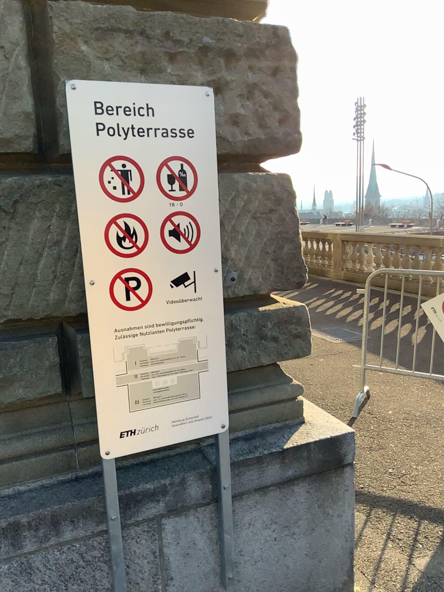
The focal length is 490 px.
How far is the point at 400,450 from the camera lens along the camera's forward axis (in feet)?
10.3

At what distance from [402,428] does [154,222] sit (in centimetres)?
273

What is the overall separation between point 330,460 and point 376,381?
8.46 feet

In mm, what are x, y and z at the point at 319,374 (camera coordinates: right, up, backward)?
(895, -777, -4461)

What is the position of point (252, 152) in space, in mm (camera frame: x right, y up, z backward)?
(117, 514, -1837)

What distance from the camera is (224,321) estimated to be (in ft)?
5.76

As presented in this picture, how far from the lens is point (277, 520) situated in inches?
72.3

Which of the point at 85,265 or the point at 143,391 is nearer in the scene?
the point at 85,265

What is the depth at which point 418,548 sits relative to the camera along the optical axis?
2268 mm

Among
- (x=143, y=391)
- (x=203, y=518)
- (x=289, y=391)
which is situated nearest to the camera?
(x=143, y=391)

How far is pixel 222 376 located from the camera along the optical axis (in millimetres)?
1592

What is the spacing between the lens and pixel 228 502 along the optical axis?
1739 mm

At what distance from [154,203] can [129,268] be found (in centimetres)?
20

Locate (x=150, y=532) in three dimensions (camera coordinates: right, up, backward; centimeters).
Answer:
(-24, -84, -169)

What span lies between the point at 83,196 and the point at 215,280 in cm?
47

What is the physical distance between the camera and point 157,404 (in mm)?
1551

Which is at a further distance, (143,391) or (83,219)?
(143,391)

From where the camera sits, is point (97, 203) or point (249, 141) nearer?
point (97, 203)

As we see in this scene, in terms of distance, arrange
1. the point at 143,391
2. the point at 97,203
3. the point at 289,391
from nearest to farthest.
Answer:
the point at 97,203 → the point at 143,391 → the point at 289,391

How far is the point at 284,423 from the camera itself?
1928mm

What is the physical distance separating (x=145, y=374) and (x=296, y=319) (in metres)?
0.64

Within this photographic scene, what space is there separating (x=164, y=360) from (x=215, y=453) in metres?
0.43

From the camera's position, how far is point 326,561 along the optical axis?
6.49 feet
